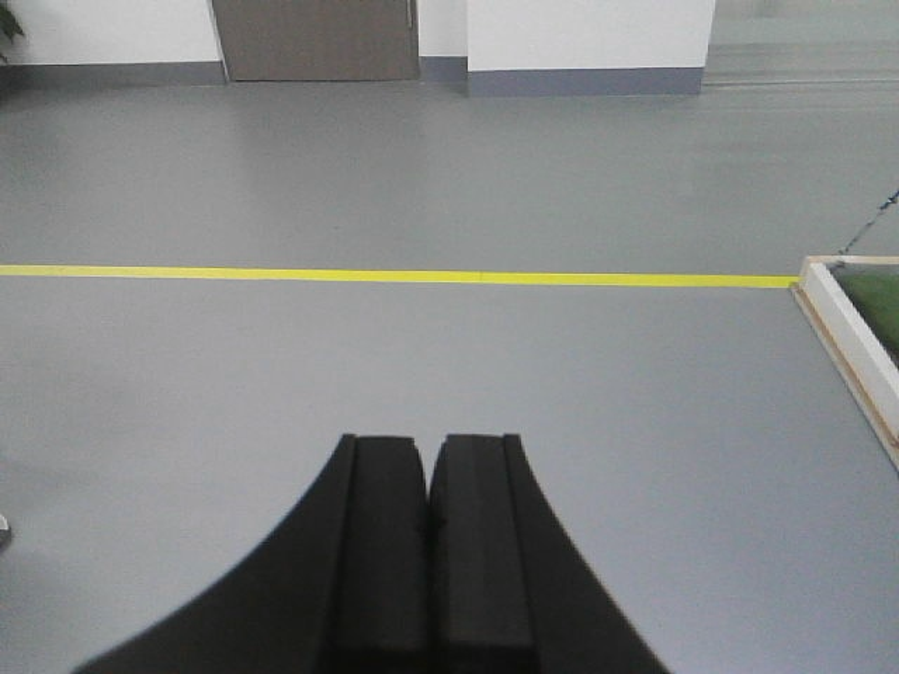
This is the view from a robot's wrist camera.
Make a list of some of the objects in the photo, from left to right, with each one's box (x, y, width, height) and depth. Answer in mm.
gray door: [212, 0, 207, 80]; 3187 mm
white wooden frame box: [794, 256, 105, 213]; 1322 mm

